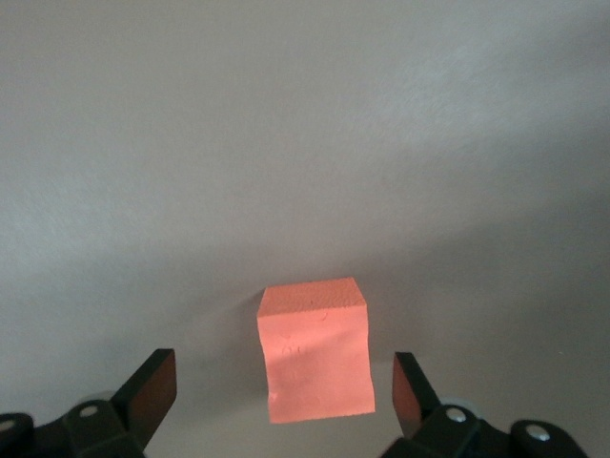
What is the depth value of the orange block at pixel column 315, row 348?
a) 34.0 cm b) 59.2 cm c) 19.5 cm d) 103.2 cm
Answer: c
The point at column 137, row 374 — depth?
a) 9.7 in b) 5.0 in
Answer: b
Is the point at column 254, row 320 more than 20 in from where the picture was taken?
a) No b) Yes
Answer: a
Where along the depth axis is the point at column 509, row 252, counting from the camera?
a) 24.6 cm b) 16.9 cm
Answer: a
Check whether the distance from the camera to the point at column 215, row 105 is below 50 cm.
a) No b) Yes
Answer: b
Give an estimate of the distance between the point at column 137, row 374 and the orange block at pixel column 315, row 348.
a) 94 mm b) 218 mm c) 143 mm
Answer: a
